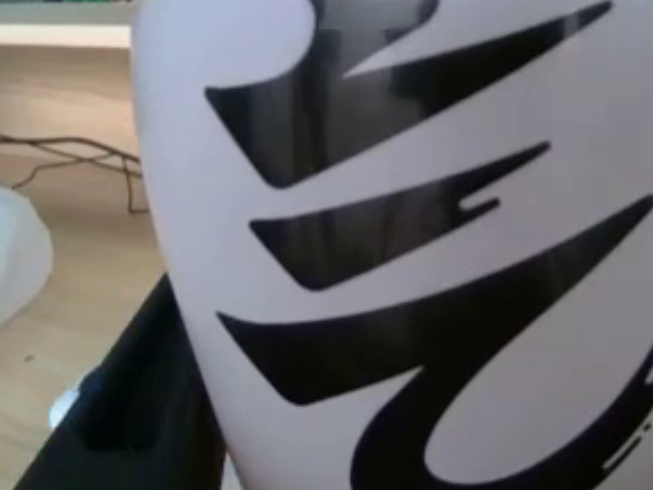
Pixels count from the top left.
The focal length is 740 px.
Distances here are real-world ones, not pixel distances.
Measure the spot at pixel (326, 299) to the spot at pixel (349, 256), straight line.
0.5 cm

What's the as-the-crow-flies distance from the spot at pixel (380, 16) to the spot at pixel (206, 233)?
1) 0.9 cm
2) 0.5 cm
3) 2.8 cm
4) 1.6 cm
3

depth from camera for the spot at pixel (443, 455)
1) 11.7 cm
2) 4.6 cm
3) 7.3 cm
4) 2.9 cm
3

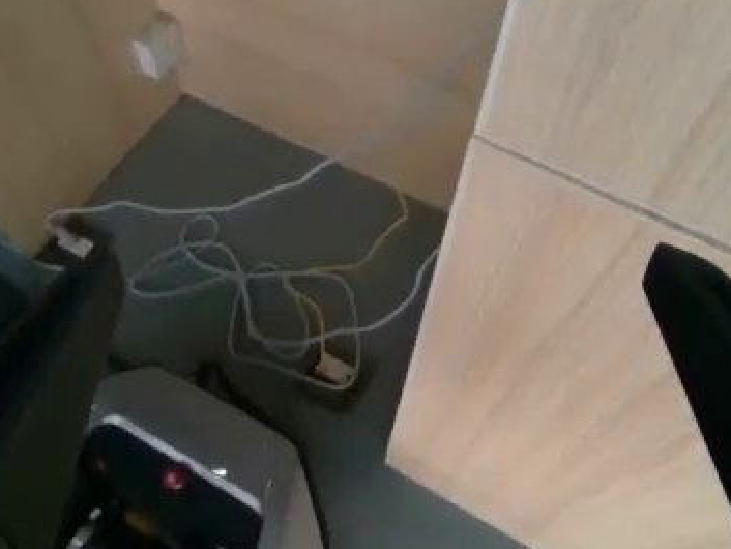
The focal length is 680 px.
Measure the spot at pixel (516, 357) to the spot at pixel (692, 208), straight line.
1) 22.0 cm
2) 43.5 cm
3) 85.7 cm
4) 11.2 cm
1

What's the as-the-crow-flies distance from the spot at pixel (680, 291) to the spot at pixel (653, 185)?
1) 46.3 cm
2) 10.7 cm
3) 22.3 cm
3

depth from camera for the spot at pixel (680, 291)
1) 20.9 cm
2) 11.4 cm
2

